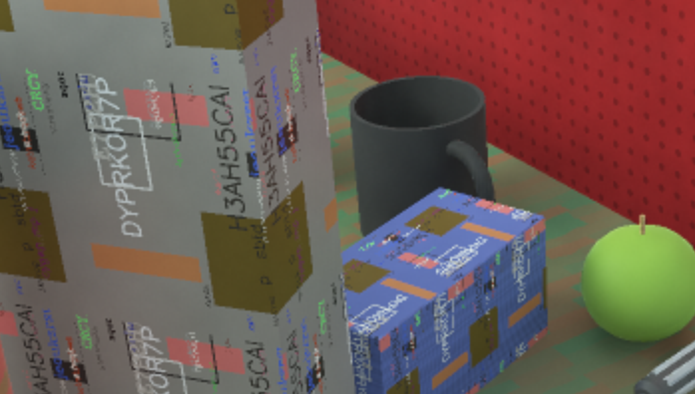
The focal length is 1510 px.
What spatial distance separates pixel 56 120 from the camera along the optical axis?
58.5cm

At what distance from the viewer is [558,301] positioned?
0.815 m

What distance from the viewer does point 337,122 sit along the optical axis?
1.053 meters

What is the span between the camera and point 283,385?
0.600 meters

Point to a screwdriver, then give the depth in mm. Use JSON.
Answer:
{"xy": [674, 379], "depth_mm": 711}

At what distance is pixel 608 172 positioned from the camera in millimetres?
1250

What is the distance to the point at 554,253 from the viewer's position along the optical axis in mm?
862

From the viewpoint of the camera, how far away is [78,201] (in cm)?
59.9

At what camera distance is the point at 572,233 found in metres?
0.881

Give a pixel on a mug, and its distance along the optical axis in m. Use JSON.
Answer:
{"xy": [417, 154], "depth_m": 0.846}
